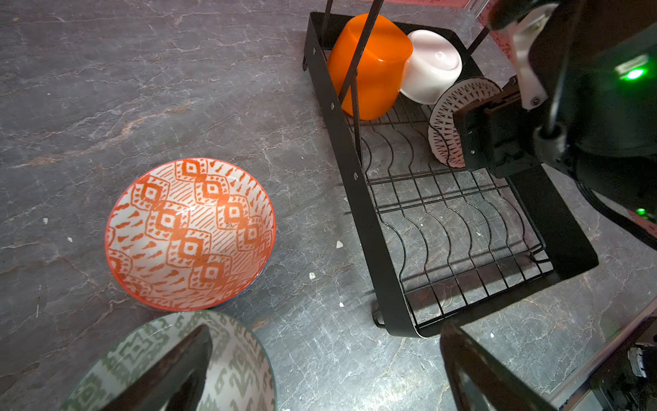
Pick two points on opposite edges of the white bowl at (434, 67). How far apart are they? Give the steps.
Real size ≈ 10.9 cm
Edge pixels: (428, 104), (437, 33)
Size in the image = √((437 - 428)² + (104 - 33)²) = 72 px
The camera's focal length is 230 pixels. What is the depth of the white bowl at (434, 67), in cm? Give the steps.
Depth = focal length × real size / size in the image = 230 × 10.9 / 72 = 34.8 cm
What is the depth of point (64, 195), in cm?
23.0
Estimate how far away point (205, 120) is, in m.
0.302
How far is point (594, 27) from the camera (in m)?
0.104
